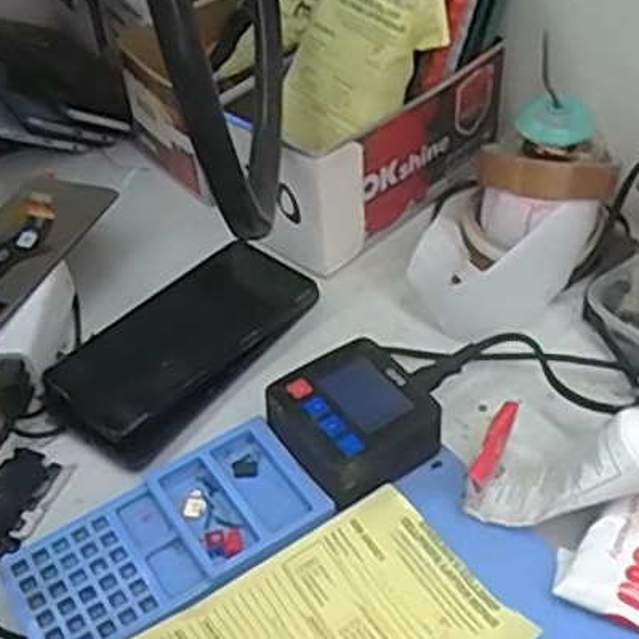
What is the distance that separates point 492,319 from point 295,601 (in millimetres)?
206

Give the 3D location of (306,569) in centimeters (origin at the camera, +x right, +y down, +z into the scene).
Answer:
(-0.6, 11.5, 41.9)

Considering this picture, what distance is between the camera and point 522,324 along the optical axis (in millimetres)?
532

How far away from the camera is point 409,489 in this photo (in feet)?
1.50

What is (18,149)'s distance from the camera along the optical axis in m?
0.70

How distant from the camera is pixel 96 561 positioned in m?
0.42

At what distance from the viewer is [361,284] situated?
585 millimetres

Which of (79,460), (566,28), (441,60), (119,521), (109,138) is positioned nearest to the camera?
(119,521)

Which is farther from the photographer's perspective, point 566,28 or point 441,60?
point 566,28

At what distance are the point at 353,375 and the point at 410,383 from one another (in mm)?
30

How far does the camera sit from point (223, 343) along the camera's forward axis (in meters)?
0.53

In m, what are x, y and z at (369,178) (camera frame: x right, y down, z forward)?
(0.030, -0.086, 0.563)

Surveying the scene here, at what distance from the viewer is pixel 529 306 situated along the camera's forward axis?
20.87 inches

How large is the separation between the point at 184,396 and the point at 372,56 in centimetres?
22.4

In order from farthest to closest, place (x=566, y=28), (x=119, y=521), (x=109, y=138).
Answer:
(x=566, y=28) → (x=109, y=138) → (x=119, y=521)

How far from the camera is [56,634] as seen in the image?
0.40 meters

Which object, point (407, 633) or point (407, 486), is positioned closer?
point (407, 633)

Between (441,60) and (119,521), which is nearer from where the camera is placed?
(119,521)

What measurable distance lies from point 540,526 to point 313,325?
0.19 meters

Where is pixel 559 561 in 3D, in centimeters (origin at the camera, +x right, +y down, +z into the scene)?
(10.9, 11.0, 42.0)

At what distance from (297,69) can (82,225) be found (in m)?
0.17

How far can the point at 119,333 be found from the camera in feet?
1.75

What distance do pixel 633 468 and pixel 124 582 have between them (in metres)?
0.23
